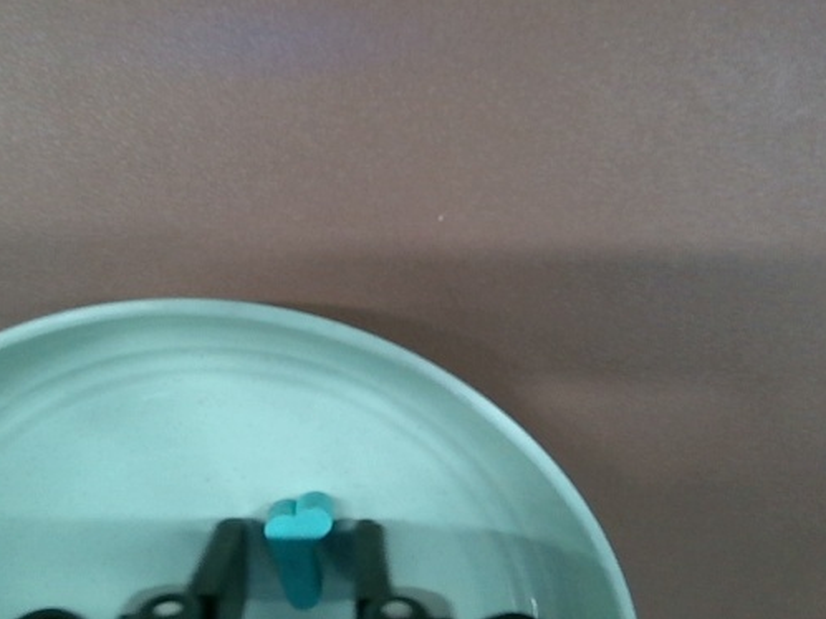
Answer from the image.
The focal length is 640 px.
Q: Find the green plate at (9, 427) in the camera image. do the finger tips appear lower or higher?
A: lower
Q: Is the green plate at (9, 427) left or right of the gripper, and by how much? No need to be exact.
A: 7 cm left
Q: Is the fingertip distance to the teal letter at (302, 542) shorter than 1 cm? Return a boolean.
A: false
